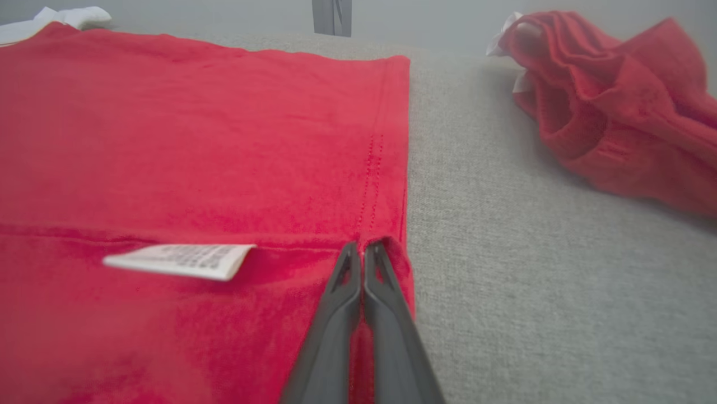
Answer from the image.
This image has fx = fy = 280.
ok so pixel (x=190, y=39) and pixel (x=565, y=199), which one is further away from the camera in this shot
pixel (x=190, y=39)
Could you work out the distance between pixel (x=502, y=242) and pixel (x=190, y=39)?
23.5 cm
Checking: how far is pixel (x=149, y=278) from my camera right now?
9.4 cm
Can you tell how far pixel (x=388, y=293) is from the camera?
7.3 cm
